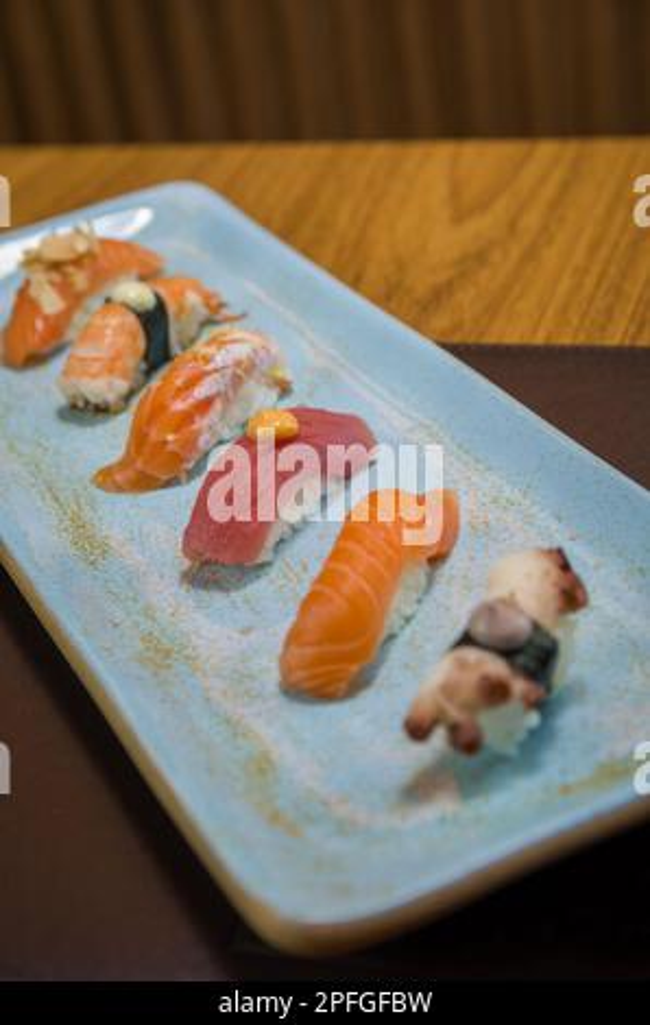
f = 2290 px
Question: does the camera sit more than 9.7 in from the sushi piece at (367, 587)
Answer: Yes

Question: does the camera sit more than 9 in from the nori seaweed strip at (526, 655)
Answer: Yes

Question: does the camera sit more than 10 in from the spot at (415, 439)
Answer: Yes

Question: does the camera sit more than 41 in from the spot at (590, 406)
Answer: No

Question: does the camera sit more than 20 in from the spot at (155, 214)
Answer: Yes

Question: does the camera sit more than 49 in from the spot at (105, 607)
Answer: No

